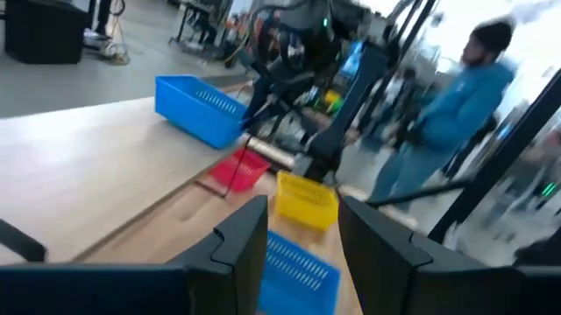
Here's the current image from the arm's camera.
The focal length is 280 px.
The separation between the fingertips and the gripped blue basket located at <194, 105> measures 14.2 in.
